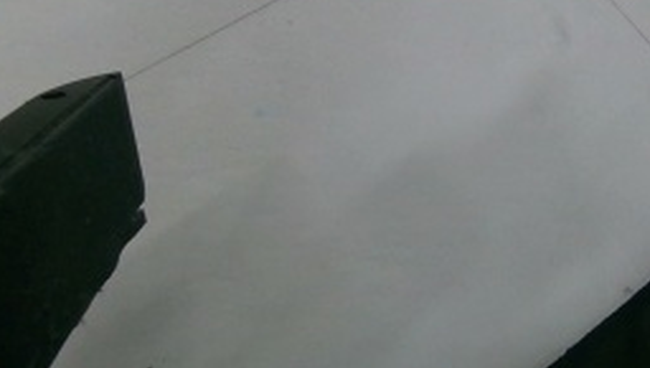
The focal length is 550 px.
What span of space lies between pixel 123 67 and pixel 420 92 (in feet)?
0.232

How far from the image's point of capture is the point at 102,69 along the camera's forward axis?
13.3cm

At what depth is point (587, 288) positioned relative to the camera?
120 millimetres

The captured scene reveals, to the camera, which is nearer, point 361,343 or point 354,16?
point 361,343

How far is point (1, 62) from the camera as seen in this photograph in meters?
0.133

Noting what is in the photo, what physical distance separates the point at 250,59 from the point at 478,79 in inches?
2.22

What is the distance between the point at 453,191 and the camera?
12.6cm

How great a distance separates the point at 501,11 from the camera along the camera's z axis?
0.454 feet

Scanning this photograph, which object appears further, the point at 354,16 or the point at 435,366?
the point at 354,16

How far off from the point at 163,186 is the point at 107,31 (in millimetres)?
42

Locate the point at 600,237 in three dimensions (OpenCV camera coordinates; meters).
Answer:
(0.064, 0.012, 0.123)

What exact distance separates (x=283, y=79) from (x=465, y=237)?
5.7cm

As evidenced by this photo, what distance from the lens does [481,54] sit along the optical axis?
135 mm

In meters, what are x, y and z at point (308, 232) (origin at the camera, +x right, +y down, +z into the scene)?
(-0.003, 0.010, 0.123)

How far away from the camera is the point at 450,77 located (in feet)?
0.437

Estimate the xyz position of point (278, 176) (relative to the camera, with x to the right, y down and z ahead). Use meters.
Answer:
(-0.010, -0.002, 0.126)

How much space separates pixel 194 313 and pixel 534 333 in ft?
0.236

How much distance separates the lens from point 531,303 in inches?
4.69

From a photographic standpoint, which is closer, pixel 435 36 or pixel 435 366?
pixel 435 366

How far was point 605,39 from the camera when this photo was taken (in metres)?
0.137

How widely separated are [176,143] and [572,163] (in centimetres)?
9.3
